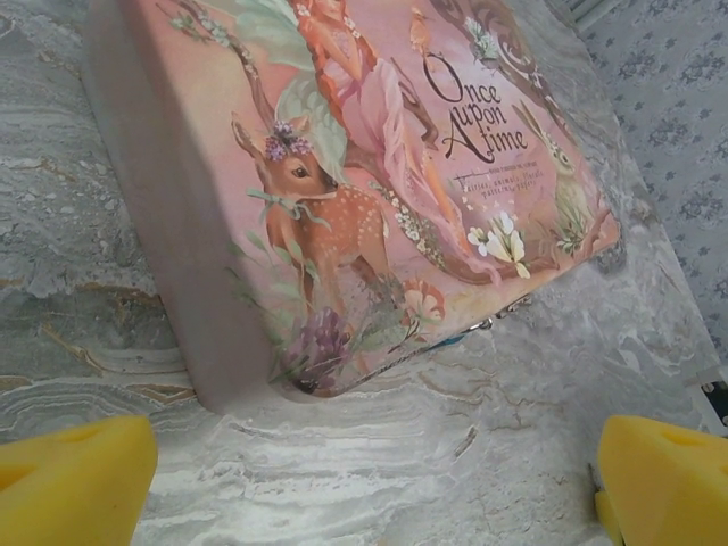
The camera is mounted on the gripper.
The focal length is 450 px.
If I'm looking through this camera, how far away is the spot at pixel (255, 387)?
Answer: 13.3cm
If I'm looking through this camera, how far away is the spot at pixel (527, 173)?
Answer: 23.1cm
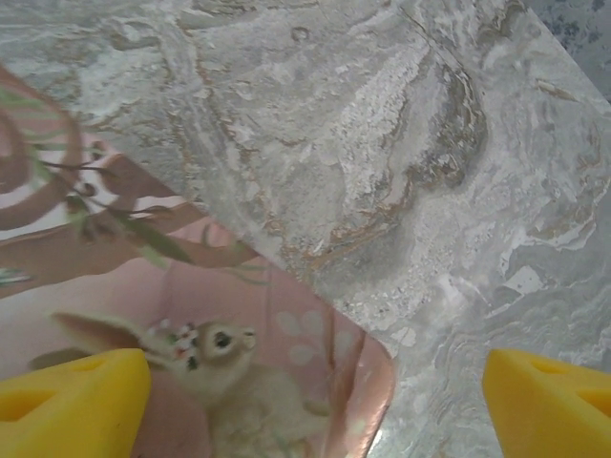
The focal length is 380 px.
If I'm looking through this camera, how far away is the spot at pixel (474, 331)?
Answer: 24.4cm
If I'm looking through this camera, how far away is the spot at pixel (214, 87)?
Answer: 22.0cm
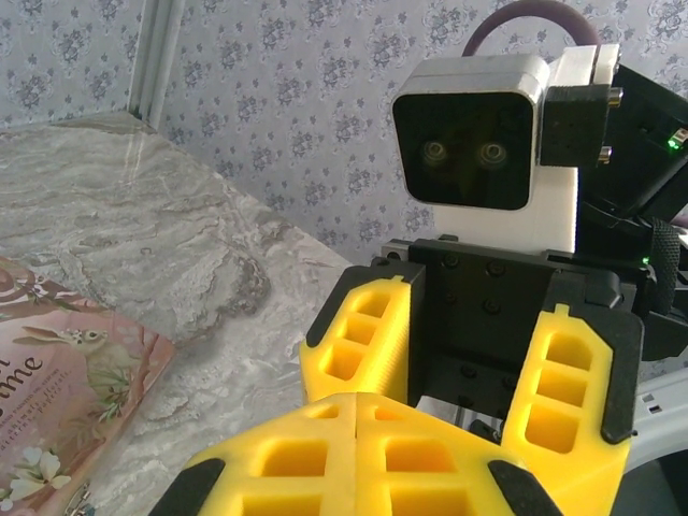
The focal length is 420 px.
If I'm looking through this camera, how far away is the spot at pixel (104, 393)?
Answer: 28.7cm
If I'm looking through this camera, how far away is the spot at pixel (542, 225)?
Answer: 14.4cm
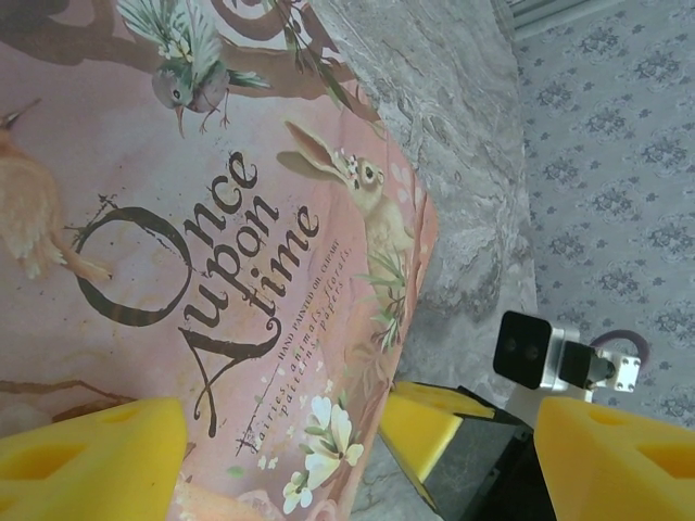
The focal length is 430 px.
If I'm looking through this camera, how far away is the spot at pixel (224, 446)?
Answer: 11.2cm
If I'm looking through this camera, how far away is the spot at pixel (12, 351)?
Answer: 7.9cm
